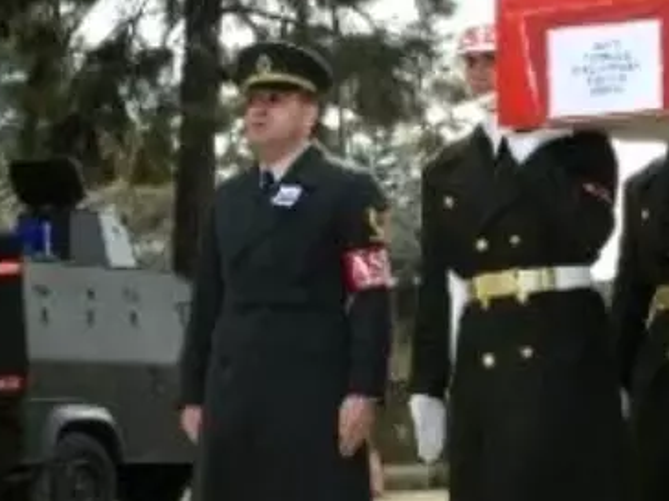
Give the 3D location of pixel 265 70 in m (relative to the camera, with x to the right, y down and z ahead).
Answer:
(-0.20, -0.53, 8.36)

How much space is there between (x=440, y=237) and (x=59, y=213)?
44.9ft

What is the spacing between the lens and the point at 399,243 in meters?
49.7

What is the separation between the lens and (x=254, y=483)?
8200 millimetres

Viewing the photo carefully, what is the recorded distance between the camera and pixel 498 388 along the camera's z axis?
785 cm

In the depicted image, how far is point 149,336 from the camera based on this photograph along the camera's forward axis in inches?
841

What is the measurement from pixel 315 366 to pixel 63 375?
39.6ft

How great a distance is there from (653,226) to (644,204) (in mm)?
565

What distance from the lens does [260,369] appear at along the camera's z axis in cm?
828

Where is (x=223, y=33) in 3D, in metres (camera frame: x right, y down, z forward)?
(-1.13, -2.19, 28.86)

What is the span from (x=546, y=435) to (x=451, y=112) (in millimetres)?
22083

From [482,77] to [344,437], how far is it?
3.67 feet

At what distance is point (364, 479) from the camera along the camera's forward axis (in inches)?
326

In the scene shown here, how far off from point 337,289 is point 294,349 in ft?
0.72

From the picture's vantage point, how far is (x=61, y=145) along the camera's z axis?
96.9 ft

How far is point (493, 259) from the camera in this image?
7.93 metres

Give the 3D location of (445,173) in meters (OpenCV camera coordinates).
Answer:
(0.32, -0.22, 8.14)

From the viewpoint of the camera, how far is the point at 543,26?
27.3 ft
